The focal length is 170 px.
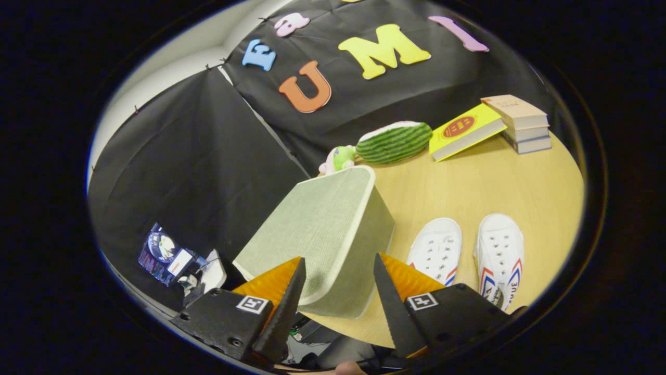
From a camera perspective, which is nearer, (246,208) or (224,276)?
(224,276)

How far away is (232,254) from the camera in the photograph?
87.6 centimetres

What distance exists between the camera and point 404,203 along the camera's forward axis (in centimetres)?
40.8

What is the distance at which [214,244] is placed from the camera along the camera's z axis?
81.4cm

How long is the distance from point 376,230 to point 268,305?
0.231 meters

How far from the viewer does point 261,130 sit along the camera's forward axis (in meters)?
0.980

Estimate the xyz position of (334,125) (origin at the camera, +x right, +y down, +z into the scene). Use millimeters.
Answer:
(-16, -391, 844)

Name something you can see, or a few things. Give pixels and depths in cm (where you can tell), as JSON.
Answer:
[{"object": "wooden table", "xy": [468, 187], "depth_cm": 30.9}, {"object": "yellow book", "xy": [462, 131], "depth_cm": 36.5}, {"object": "pale green fabric storage box", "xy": [322, 234]}, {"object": "watermelon-shaped plush", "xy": [394, 141], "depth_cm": 50.8}]

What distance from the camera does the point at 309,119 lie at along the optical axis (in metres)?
0.864

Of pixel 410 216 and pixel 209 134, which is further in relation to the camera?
pixel 209 134

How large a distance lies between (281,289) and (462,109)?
0.871 m

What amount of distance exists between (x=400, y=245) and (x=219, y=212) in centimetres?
102.9

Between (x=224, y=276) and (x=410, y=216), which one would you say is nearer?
(x=410, y=216)

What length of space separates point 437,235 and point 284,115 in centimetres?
101.0

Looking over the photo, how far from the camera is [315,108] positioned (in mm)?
799

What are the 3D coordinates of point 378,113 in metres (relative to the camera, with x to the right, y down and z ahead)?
(0.193, -0.413, 0.703)

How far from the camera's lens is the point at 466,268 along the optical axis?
7.03 inches

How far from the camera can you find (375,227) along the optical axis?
0.267 m
